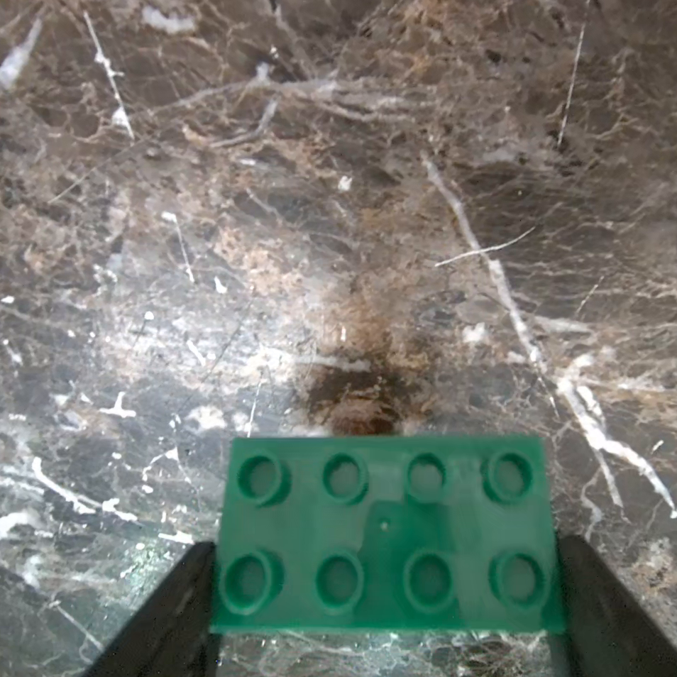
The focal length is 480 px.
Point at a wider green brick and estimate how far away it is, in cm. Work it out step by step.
Pixel: (374, 533)
Opposite edges: (219, 534), (553, 534)
Span in the image = 553 - 219 = 334 px
True span ≈ 5.9 cm
Distance from the camera = focal length * true span / span in the image = 480 * 5.9 / 334 = 8.5 cm
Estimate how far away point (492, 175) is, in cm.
15.8
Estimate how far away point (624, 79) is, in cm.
14.7
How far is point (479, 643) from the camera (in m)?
0.227
